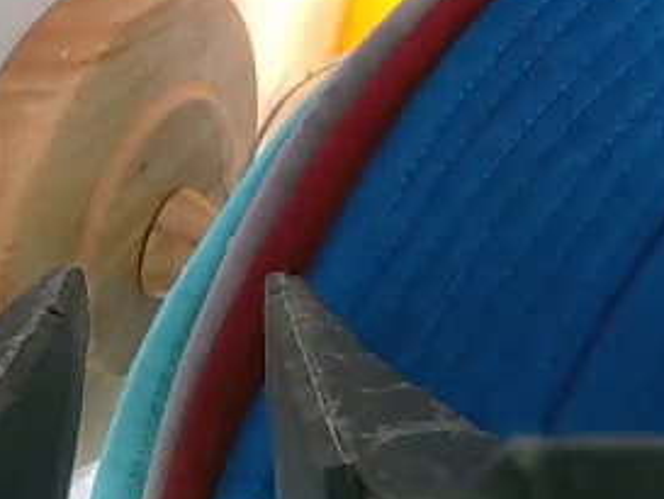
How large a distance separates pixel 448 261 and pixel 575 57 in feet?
0.150

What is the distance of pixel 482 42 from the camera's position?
0.560 feet

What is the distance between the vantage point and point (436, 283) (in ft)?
0.566

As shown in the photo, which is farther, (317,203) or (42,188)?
(42,188)

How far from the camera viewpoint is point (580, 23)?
0.595 ft

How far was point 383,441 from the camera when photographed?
0.084 m

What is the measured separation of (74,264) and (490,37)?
0.130 meters

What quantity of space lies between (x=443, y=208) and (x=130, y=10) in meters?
0.111

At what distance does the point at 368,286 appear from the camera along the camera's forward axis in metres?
0.167

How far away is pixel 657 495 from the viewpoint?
3.5cm

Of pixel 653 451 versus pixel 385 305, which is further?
pixel 385 305

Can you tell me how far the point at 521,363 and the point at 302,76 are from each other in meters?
0.290

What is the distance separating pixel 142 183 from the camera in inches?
10.34

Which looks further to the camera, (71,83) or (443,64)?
(71,83)

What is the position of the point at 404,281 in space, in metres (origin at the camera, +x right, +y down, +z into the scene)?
(0.012, 0.005, 0.170)

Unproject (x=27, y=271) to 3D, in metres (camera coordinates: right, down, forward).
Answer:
(-0.075, 0.006, 0.231)

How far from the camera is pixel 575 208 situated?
0.181 meters

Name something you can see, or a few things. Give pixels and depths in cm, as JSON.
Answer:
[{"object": "stand", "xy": [93, 166], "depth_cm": 24.2}]
